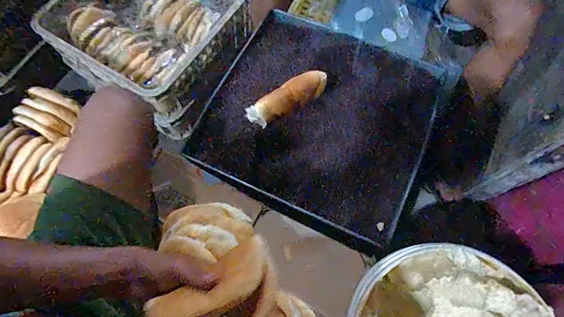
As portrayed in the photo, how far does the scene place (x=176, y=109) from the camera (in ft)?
3.059

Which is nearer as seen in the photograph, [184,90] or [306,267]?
[306,267]

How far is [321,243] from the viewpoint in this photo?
25.44 inches

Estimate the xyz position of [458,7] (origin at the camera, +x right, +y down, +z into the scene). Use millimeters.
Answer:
(451, -385, 858)

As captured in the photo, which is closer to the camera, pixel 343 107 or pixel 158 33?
pixel 343 107

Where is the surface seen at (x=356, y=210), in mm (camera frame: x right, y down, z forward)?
(149, 105, 680)

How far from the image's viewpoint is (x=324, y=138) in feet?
2.349

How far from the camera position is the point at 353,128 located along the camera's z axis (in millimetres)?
724

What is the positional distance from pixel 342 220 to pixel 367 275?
4.90 inches

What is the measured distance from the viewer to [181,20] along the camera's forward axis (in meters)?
0.979

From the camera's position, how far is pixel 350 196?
0.695 metres

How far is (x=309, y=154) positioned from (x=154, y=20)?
2.089 ft

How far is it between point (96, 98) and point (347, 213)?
2.519 ft

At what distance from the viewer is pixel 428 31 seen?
886 millimetres

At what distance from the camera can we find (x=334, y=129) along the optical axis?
0.717 metres

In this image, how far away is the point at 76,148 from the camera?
3.297 ft

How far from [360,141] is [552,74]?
0.506m

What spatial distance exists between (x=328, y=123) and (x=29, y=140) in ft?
2.816

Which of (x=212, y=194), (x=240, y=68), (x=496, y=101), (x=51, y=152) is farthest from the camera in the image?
(x=51, y=152)

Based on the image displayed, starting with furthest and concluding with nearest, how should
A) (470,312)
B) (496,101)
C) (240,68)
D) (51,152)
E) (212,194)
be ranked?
(51,152)
(496,101)
(240,68)
(212,194)
(470,312)

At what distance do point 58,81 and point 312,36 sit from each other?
833 mm

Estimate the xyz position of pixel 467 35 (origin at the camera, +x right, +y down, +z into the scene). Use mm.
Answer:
(485, -323, 879)

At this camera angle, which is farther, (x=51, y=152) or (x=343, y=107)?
(x=51, y=152)
